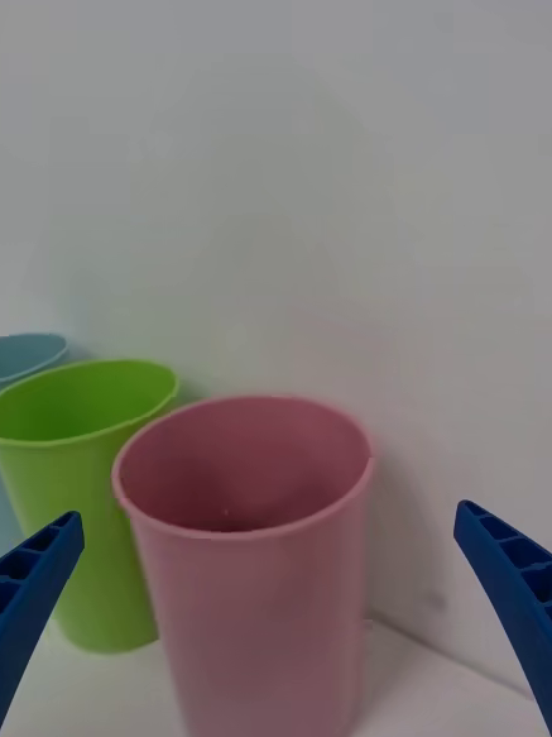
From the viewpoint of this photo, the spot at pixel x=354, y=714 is 359 mm away.
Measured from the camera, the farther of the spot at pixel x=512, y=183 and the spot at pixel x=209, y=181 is the spot at pixel x=209, y=181.
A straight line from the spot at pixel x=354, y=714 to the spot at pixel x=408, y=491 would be 170 mm long.
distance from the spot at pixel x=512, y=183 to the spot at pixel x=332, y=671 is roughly 316 mm
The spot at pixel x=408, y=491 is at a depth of 388 mm.
